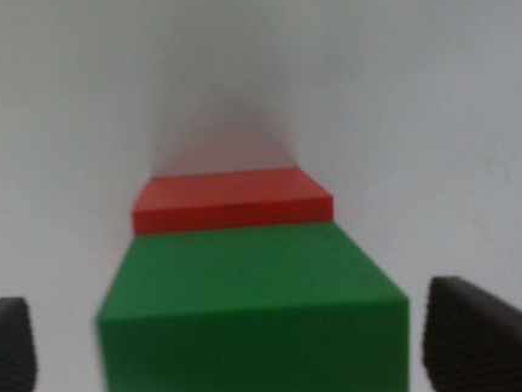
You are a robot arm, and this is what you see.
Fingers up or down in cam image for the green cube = up
